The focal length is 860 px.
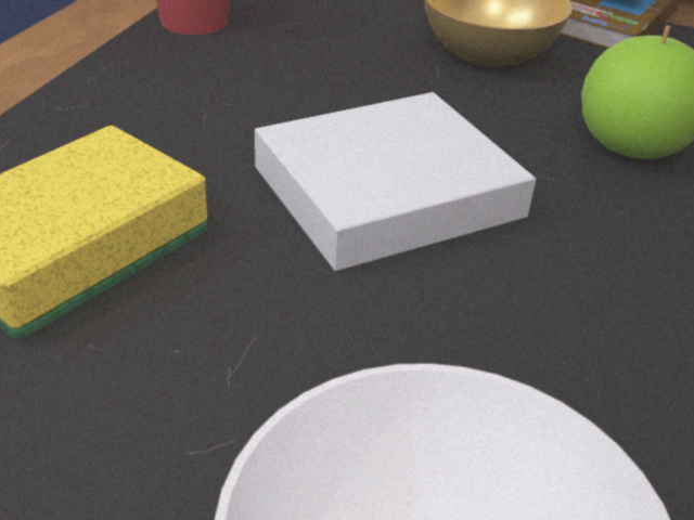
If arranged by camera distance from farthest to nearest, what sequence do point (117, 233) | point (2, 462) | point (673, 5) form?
point (673, 5), point (117, 233), point (2, 462)

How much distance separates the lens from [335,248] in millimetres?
414

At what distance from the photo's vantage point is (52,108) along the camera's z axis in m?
0.533

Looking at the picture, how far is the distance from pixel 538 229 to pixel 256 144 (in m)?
0.161

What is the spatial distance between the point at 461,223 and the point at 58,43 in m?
0.339

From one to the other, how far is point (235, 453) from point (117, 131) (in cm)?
20.1

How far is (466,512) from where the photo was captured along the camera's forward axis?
311 millimetres

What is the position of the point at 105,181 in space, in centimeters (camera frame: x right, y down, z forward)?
(-11.6, -3.8, 41.4)

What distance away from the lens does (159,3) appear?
62.0 centimetres

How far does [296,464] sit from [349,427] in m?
0.025

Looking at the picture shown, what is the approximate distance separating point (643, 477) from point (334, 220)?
19.0 cm

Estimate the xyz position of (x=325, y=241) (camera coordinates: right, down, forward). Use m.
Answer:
(-0.010, -0.009, 0.422)

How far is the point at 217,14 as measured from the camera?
0.625 m

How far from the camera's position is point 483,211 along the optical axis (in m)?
0.447

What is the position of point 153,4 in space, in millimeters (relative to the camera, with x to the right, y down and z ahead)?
(-151, -200, 671)

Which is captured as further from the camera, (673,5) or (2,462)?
(673,5)

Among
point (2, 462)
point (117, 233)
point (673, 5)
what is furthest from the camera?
point (673, 5)

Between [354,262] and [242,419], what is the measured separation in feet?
0.363

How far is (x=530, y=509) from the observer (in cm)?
30.4

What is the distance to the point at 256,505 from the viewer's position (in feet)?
0.914

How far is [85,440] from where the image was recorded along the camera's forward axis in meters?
0.333
